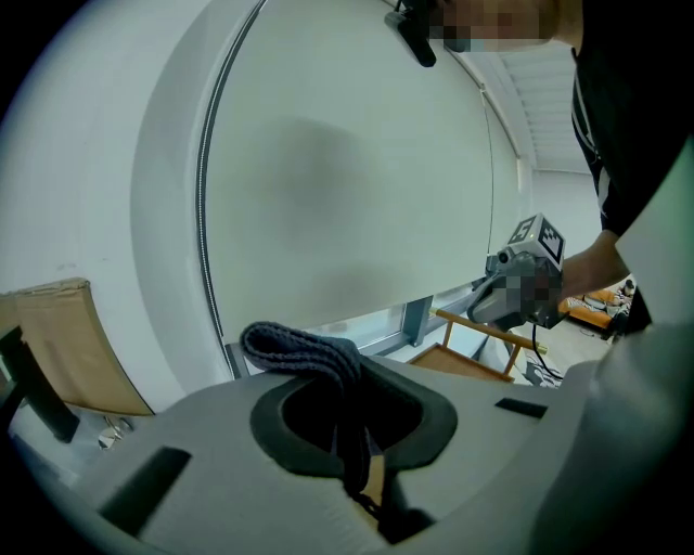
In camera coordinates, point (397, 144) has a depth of 19 in.
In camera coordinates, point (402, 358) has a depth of 32 in.
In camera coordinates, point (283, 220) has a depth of 15 in.
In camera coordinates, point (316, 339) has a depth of 3 in.
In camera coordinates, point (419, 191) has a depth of 23 in.
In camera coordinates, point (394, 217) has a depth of 21 in.
